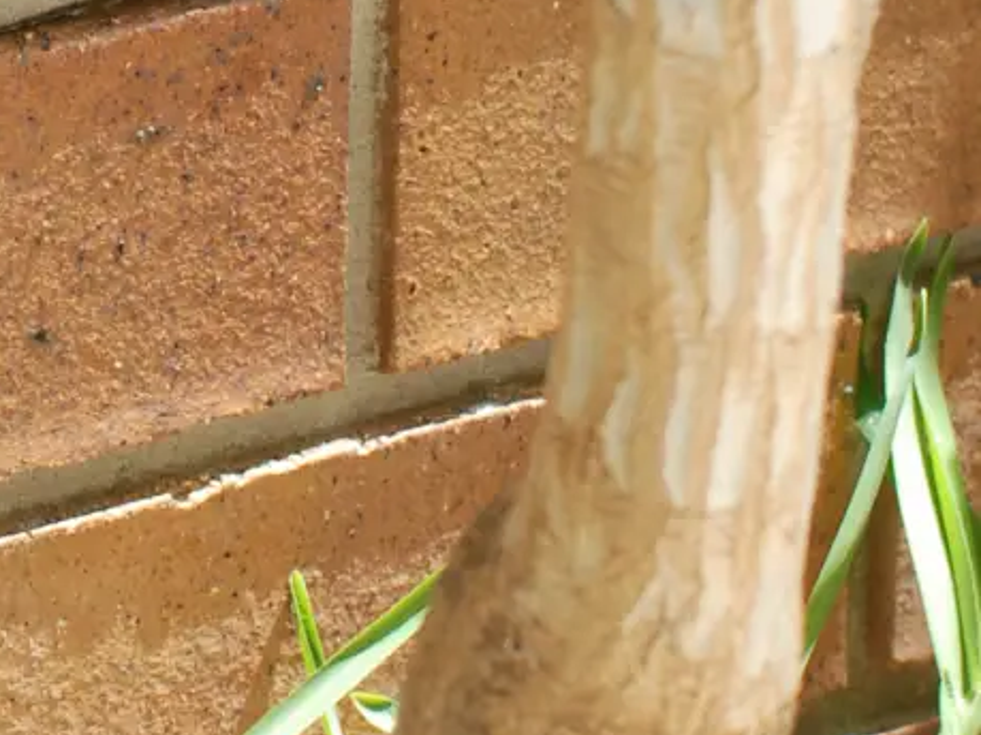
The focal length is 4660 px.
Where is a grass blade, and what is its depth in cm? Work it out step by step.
Location: (952, 498)
Endpoints: (930, 302), (973, 695)
Span in the image = √((973 − 930)² + (695 − 302)²) = 395 px
Physical span ≈ 7.5 cm
Distance from the camera = focal length × physical span ÷ span in the image = 4660 × 7.5 ÷ 395 = 88.5 cm
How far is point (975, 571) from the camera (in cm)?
89.0
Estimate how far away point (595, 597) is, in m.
0.637
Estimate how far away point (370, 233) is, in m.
0.865
